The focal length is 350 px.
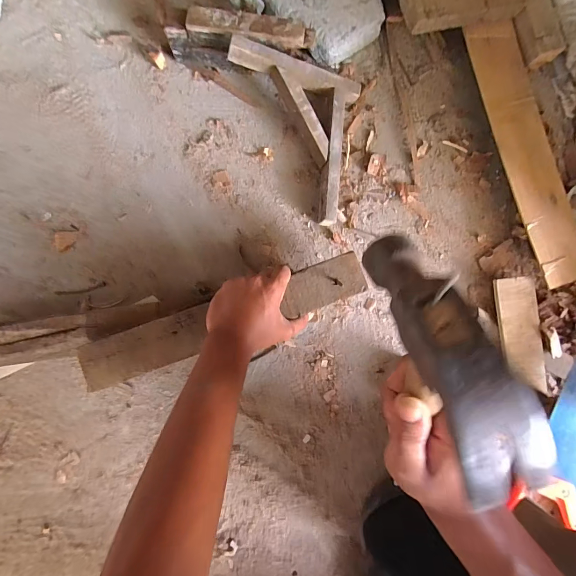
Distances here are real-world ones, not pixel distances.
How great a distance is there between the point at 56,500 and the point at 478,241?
2.411 ft

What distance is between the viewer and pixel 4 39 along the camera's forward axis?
1.763ft

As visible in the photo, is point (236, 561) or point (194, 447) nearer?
point (194, 447)

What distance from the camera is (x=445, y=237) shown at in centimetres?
56.3

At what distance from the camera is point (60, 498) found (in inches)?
19.69

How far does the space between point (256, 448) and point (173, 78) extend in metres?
0.579

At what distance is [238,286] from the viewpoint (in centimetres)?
42.4

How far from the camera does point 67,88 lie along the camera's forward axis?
542mm

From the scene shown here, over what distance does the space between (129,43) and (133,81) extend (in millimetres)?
59

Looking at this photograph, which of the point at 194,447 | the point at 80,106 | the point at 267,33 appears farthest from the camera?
the point at 80,106

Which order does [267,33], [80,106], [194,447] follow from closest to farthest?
[194,447] < [267,33] < [80,106]

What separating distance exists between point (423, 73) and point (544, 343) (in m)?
0.468

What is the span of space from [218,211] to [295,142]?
0.164m

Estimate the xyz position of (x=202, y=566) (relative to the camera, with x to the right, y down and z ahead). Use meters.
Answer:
(-0.055, 0.179, 0.227)

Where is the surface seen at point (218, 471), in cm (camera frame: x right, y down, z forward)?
(-5.4, 14.3, 27.5)

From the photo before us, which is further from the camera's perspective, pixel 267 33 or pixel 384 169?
pixel 384 169

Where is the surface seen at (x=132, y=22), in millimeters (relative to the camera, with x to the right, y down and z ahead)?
(-243, -415, 553)

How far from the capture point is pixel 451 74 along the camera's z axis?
577mm

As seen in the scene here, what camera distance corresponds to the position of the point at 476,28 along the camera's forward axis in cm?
53.3

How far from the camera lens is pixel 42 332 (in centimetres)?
45.8

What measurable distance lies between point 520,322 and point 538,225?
5.90 inches

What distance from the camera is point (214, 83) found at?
1.824 feet

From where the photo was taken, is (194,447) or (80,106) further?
(80,106)
